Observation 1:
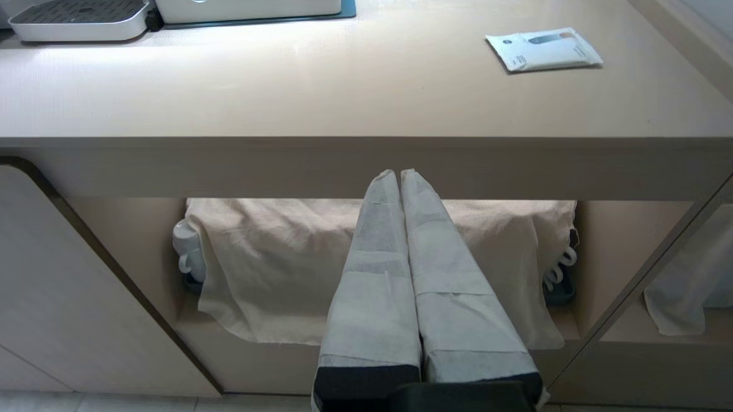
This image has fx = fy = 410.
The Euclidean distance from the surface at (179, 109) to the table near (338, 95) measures 7.2 inches.
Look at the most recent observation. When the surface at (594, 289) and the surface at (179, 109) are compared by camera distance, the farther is the surface at (594, 289).
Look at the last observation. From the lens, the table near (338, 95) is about 18.8 inches away.
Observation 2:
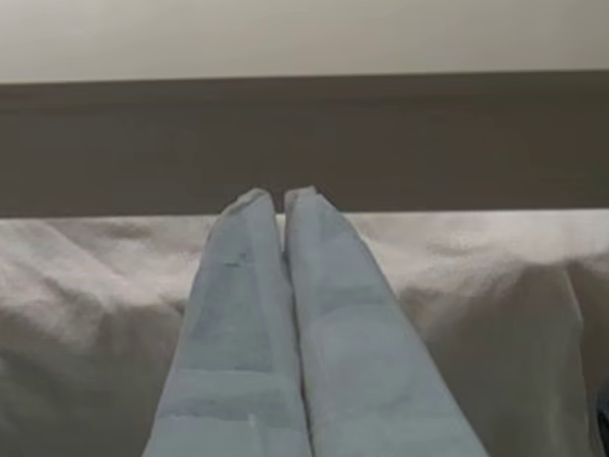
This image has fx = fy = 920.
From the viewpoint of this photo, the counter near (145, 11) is 20.9 inches away.
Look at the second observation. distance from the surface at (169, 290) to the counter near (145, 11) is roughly 12.4 inches
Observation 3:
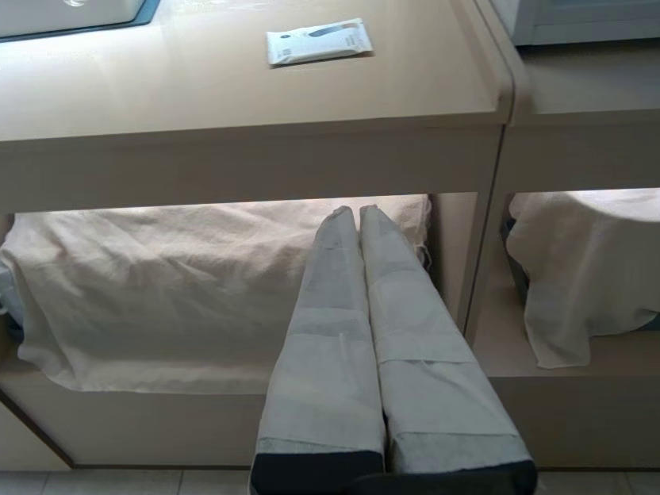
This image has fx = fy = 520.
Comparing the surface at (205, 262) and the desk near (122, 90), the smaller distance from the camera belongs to the desk near (122, 90).
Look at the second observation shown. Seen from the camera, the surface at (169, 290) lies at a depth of 31.1 inches.
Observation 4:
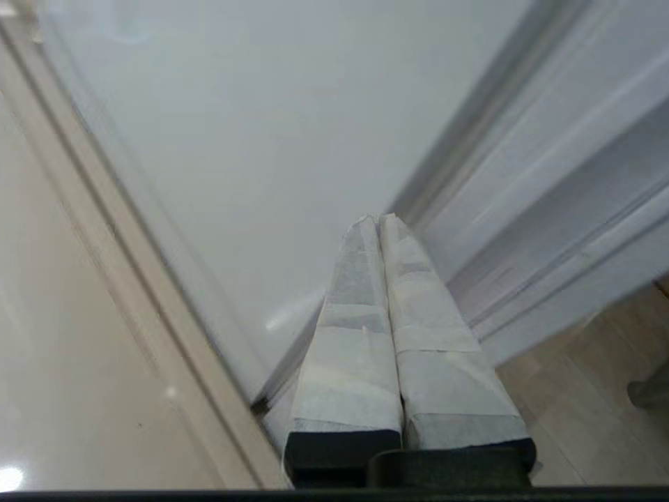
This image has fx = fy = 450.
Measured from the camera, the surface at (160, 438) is 11.1 inches away.
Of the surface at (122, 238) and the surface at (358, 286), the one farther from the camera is the surface at (122, 238).
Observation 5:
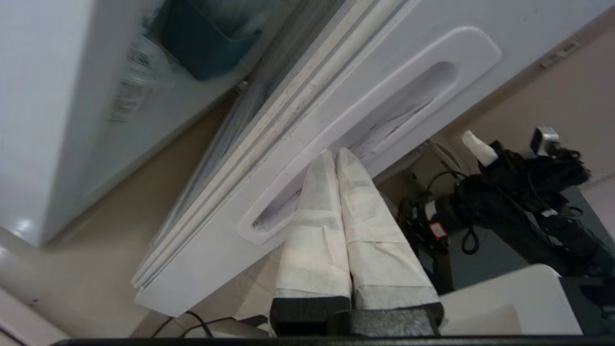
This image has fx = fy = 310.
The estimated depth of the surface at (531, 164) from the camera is 20.2 inches.
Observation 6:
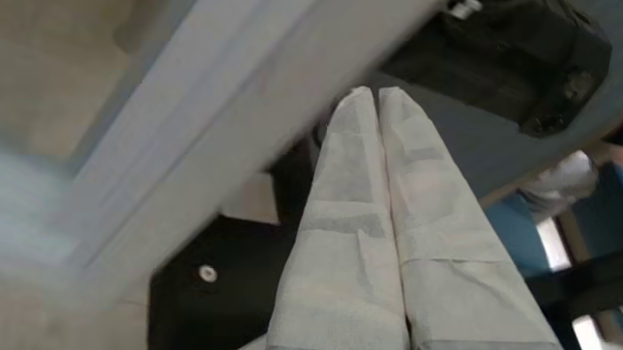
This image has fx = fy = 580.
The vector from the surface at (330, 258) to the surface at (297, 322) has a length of 0.5 inches.
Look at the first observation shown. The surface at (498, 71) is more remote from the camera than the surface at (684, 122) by 3.1 inches.
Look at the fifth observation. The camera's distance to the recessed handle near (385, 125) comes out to 5.9 inches.
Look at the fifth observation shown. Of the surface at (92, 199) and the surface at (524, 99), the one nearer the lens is the surface at (92, 199).
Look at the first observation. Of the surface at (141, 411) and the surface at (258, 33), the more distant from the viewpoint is the surface at (141, 411).
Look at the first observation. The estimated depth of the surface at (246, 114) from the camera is 18.0 inches.
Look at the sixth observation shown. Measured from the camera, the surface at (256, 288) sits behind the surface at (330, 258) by 14.6 inches.
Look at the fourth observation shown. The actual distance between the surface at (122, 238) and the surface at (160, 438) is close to 5.6 inches.
